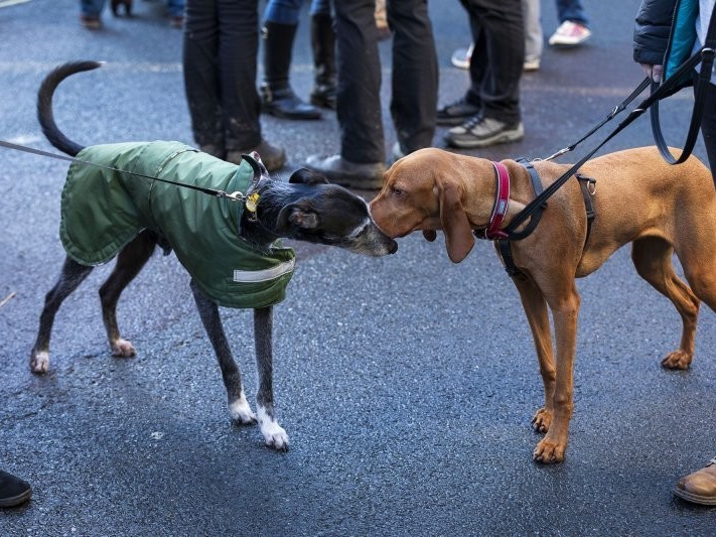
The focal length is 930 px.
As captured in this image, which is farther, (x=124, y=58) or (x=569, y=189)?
(x=124, y=58)

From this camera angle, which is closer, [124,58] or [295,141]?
[295,141]

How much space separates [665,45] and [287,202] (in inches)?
52.7

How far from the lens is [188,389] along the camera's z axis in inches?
147

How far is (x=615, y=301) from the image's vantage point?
447 cm

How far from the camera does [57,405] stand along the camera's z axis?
362cm

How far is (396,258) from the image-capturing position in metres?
4.89

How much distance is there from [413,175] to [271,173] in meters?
2.93

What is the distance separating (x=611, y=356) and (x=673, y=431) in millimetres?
575

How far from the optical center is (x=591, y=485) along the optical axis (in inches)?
125

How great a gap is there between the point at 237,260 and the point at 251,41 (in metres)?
2.59

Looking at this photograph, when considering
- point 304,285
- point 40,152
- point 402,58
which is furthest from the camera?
point 402,58

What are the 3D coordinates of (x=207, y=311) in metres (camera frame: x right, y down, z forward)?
(-0.56, 0.16, 3.47)

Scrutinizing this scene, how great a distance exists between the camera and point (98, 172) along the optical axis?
3557 mm

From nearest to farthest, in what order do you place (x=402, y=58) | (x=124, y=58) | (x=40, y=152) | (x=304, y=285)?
(x=40, y=152) → (x=304, y=285) → (x=402, y=58) → (x=124, y=58)

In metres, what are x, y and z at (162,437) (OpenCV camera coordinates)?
(-0.72, 0.63, 3.42)

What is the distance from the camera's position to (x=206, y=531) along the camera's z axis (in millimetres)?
2929

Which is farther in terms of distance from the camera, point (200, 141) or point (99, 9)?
point (99, 9)

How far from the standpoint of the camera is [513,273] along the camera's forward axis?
326 centimetres

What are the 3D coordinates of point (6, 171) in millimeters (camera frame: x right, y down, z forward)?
(-2273, -625, 5968)

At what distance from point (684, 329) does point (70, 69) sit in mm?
2711

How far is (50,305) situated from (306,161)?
97.1 inches

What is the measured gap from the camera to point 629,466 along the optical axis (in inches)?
129
